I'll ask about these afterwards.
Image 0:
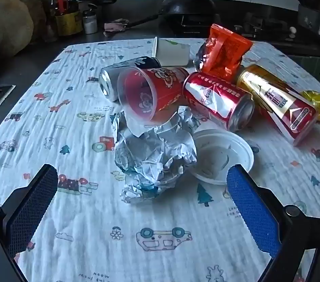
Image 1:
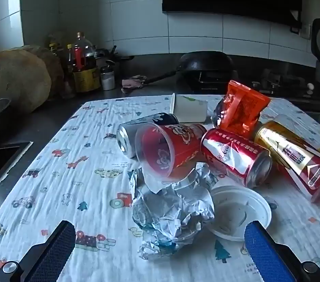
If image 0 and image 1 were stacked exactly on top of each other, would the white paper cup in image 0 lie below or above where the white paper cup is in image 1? above
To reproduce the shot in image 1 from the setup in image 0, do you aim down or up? up
